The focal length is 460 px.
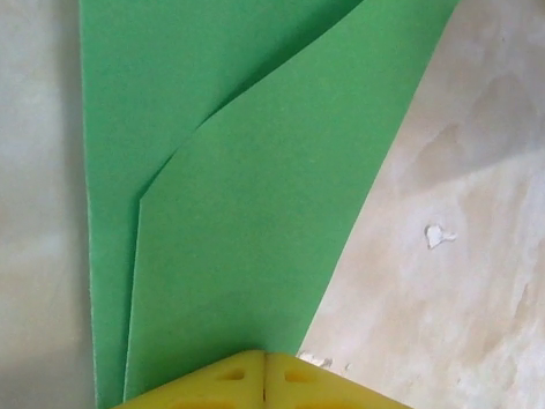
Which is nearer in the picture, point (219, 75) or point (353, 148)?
point (219, 75)

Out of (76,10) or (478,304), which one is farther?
(478,304)

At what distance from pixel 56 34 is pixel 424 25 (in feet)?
0.252

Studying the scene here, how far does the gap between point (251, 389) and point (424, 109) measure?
0.079m

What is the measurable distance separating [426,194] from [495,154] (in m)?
0.037

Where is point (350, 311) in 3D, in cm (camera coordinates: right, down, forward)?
(1.9, 2.6, 11.1)

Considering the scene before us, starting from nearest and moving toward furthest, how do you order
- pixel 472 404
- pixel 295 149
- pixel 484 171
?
pixel 295 149 < pixel 484 171 < pixel 472 404

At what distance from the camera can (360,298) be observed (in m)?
0.113

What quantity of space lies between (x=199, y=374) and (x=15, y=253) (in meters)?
0.037

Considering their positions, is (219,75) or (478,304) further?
(478,304)

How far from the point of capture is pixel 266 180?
8.2 cm

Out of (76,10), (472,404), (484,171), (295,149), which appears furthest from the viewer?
(472,404)

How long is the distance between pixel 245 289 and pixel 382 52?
55 mm

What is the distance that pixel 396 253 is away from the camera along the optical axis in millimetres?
119

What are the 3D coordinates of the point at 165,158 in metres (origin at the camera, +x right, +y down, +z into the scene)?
(-0.017, -0.007, 0.070)

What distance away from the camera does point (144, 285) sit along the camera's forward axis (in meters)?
0.072

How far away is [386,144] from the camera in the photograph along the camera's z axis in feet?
0.338

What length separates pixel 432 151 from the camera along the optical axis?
0.120m

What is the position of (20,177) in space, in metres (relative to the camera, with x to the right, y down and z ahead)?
(-0.034, -0.004, 0.061)

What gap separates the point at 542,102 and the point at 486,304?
7.1cm

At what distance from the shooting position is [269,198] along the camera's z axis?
0.272 feet

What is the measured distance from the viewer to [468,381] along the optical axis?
0.530 ft

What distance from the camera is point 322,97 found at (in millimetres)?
85
